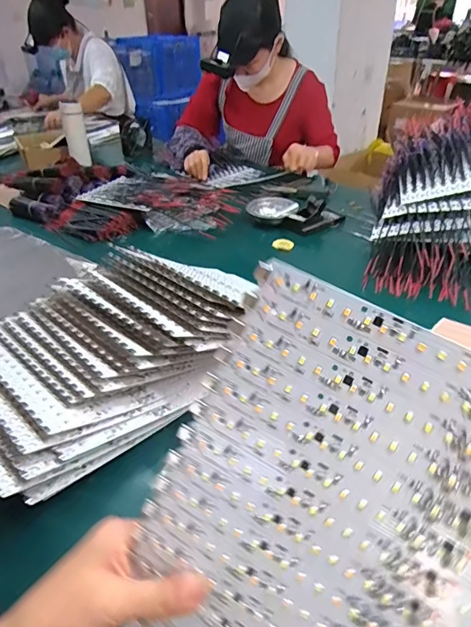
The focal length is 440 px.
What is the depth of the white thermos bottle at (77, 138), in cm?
139.9
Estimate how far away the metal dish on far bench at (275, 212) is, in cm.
116.7
